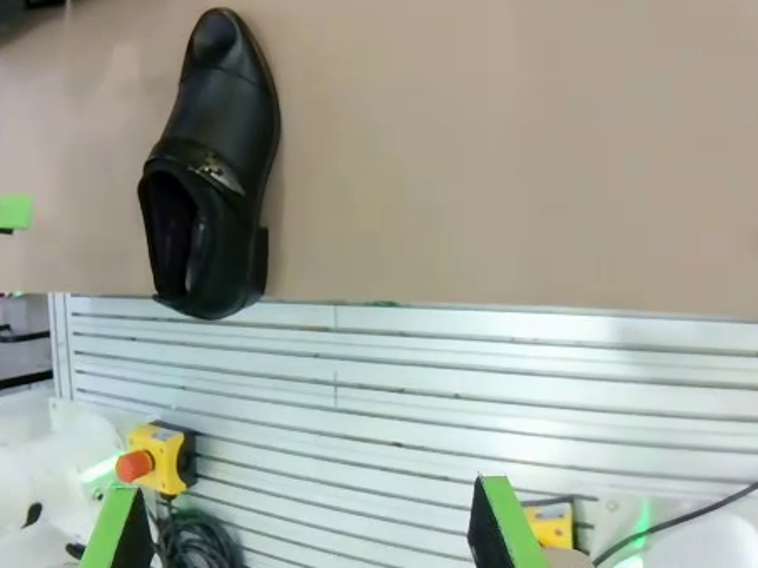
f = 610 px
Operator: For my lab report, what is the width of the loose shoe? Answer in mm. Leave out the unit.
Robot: 102
